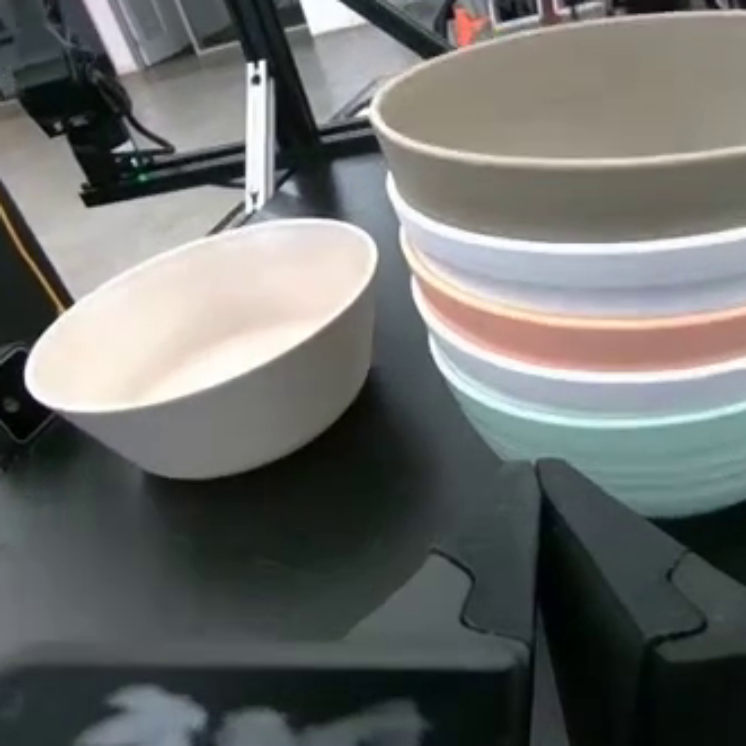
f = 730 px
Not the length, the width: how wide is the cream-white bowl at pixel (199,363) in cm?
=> 13.6 cm
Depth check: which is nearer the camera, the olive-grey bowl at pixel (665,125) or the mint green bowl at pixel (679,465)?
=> the mint green bowl
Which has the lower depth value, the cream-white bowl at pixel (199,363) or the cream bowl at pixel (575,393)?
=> the cream bowl
